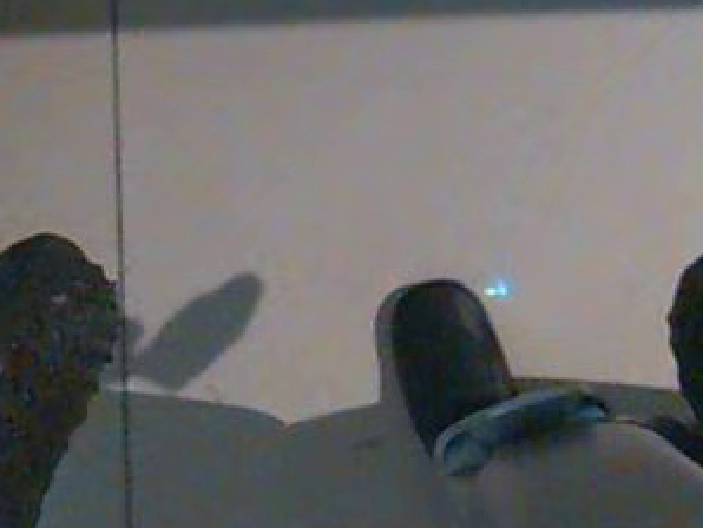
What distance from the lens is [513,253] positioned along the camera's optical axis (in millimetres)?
628

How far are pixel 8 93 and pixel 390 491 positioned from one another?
1.207ft

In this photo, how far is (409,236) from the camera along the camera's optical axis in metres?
0.629

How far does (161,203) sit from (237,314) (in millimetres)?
89

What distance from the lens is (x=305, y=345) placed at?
63.7 centimetres

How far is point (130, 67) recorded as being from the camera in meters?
0.628

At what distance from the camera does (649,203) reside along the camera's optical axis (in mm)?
624

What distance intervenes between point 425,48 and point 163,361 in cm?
27.0

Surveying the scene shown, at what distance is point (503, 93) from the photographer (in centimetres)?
62.1

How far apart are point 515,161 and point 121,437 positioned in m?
0.319

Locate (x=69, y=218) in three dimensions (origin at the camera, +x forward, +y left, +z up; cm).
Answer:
(63.8, 19.1, 3.1)

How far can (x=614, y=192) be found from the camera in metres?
0.624

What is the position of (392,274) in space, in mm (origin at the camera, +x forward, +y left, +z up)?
(631, -26, -7)

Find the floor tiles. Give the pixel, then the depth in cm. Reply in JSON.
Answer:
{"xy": [531, 119], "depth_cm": 62.2}

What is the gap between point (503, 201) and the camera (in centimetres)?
62.7
